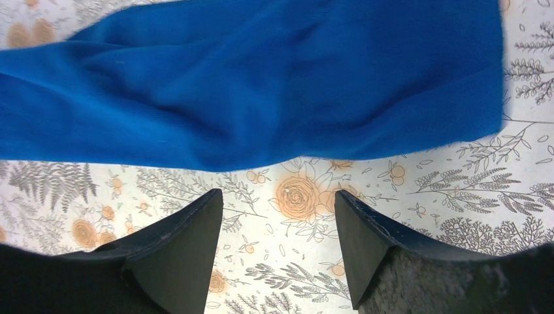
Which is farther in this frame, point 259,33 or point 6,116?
point 6,116

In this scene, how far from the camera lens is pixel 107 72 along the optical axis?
0.266 metres

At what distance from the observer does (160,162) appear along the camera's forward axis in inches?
11.14

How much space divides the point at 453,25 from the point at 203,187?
250 millimetres

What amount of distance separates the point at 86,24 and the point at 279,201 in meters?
0.272

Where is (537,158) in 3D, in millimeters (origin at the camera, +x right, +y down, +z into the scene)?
(183, -1, 198)

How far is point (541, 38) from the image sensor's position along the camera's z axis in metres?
0.185

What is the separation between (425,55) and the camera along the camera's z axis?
0.658 feet

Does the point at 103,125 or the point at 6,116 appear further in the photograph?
the point at 6,116

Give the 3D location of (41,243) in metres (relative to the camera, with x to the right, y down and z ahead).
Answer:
(-0.331, 0.115, 0.390)

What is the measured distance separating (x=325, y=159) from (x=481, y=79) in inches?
4.96

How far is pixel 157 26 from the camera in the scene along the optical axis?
261 millimetres

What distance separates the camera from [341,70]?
220 millimetres

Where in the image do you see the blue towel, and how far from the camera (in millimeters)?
(261, 85), 234 millimeters

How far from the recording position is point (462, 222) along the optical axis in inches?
8.72

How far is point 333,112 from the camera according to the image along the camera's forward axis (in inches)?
8.92

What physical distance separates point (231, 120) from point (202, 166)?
0.177 feet

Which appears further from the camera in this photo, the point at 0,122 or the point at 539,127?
the point at 0,122
